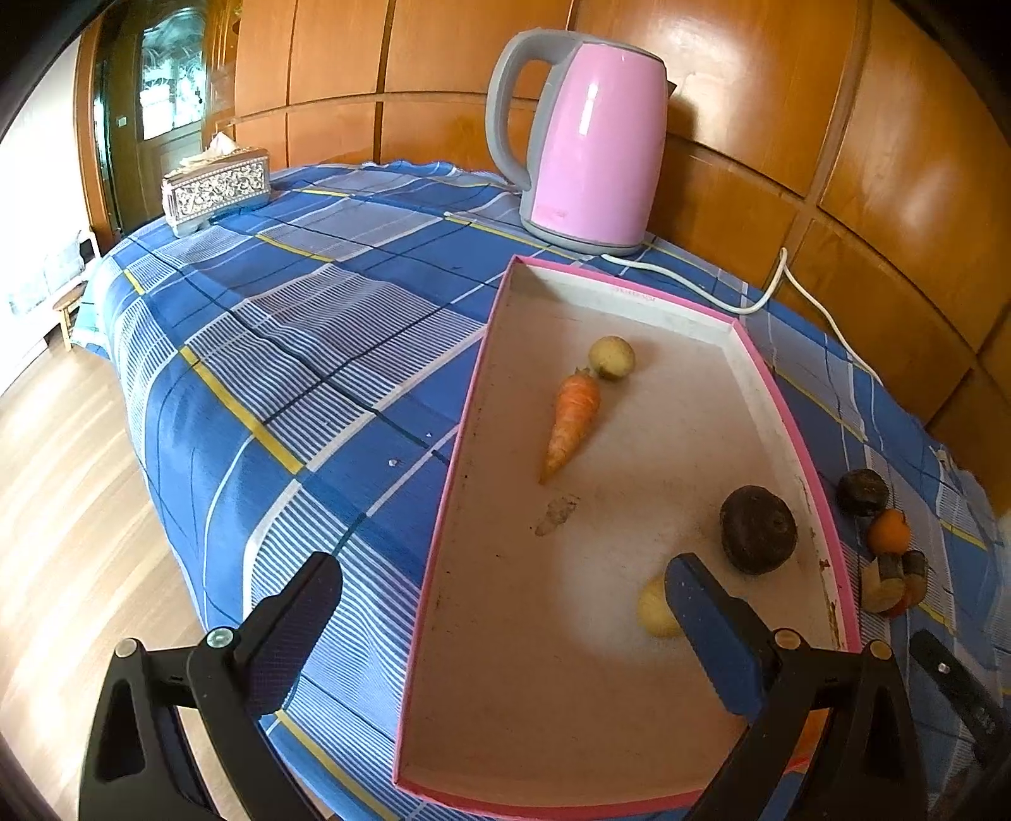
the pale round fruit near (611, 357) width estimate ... 1.1 in
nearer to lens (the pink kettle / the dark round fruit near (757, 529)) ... The dark round fruit
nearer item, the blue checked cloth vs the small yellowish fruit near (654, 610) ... The small yellowish fruit
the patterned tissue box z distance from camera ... 13.8 in
